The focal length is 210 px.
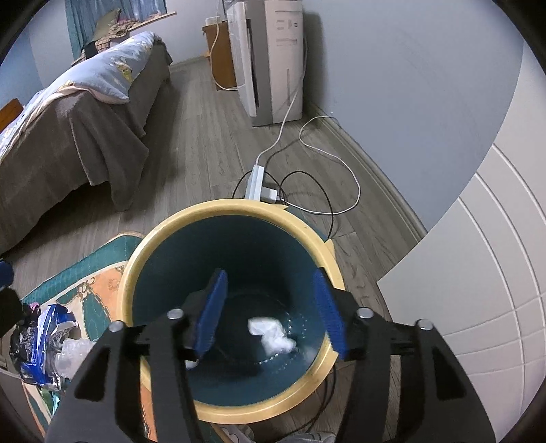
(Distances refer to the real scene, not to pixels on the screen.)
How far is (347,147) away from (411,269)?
0.51 meters

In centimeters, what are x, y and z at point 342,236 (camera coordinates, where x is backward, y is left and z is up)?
(-52.7, -19.0, -3.8)

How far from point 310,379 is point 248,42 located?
0.88 metres

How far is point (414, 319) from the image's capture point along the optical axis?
11.79 inches

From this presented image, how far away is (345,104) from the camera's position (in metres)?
0.60

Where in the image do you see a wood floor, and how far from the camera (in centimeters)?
[204, 136], 84.4 centimeters

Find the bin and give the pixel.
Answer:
[232,222]

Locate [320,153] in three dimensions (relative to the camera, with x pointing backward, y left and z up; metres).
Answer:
(-0.720, -0.184, 0.250)

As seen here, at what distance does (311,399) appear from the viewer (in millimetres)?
310

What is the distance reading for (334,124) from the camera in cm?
71.2

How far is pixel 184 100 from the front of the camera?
1171 millimetres

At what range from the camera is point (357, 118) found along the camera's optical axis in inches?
22.69

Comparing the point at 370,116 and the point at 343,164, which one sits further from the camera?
the point at 343,164

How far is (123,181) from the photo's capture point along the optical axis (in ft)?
1.96

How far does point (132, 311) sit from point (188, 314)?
0.611 feet

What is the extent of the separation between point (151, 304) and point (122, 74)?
86.8cm

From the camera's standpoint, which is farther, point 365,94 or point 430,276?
point 365,94

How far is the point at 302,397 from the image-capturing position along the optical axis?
0.13 m

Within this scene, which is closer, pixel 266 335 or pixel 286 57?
pixel 266 335

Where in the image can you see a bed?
(68,129)
